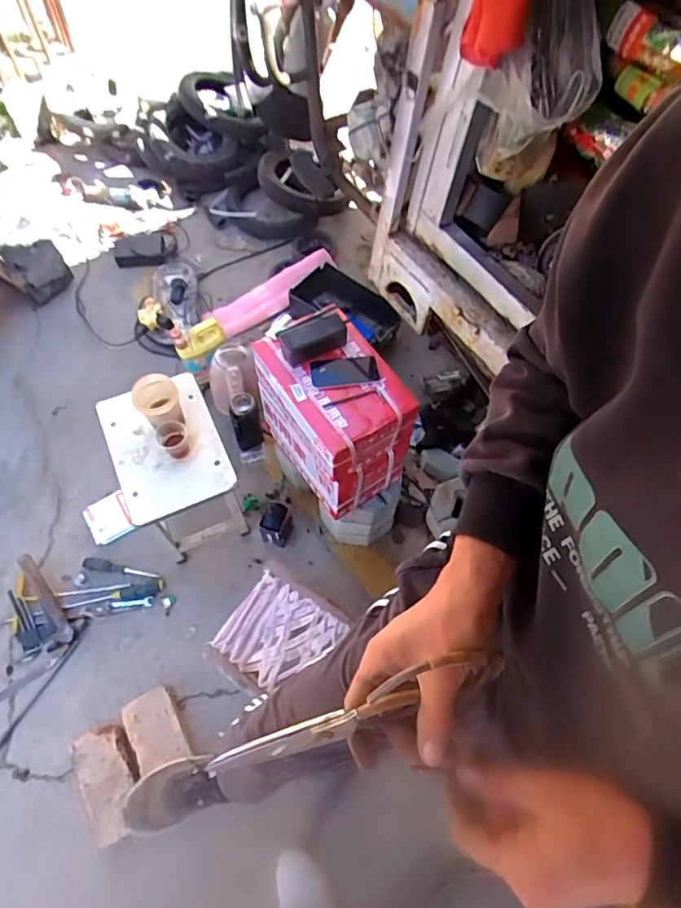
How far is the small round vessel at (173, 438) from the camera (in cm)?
118.5
